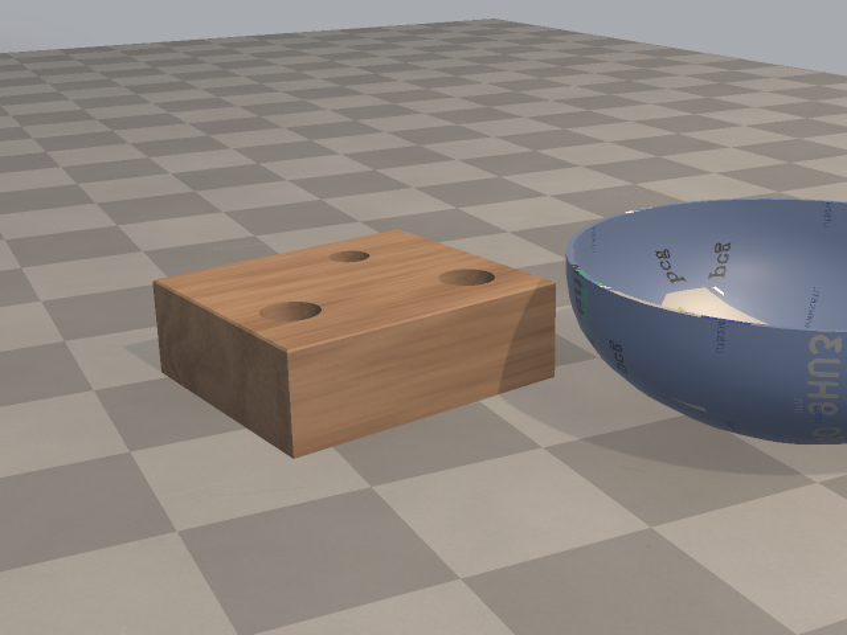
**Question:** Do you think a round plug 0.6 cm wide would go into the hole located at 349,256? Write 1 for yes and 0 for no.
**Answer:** 1

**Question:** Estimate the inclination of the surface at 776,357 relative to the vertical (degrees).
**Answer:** about 7 degrees

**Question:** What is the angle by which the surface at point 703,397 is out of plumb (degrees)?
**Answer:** about 35 degrees

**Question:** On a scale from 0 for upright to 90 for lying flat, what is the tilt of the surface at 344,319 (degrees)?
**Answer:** about 90 degrees

